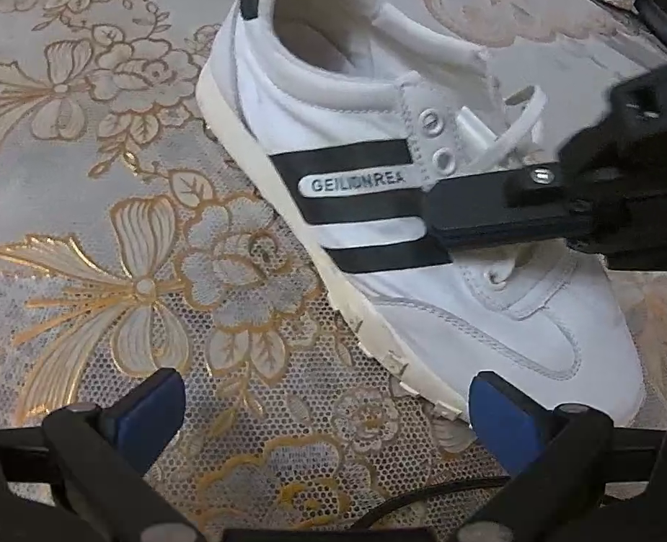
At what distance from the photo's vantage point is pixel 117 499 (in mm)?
67

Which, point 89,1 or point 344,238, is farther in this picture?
point 89,1

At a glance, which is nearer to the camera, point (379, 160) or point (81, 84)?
point (379, 160)

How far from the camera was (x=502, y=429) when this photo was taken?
11.9cm

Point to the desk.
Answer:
[62,162]

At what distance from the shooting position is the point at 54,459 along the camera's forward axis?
81 millimetres

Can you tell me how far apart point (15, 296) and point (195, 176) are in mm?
89

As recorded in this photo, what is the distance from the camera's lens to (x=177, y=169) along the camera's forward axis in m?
0.22

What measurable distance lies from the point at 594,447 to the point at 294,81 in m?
0.13

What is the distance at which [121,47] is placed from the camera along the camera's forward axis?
0.24 meters

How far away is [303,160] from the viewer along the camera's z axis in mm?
169

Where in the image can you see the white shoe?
[386, 191]

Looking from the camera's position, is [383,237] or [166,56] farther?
[166,56]

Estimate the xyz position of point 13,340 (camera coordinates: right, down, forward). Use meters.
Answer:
(-0.110, 0.025, 0.161)

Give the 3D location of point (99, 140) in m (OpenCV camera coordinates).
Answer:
(-0.101, -0.056, 0.212)

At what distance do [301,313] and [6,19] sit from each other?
9.17 inches

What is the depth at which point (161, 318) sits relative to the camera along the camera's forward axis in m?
0.18

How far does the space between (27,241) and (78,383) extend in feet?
0.20

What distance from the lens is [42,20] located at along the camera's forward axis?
0.24 meters
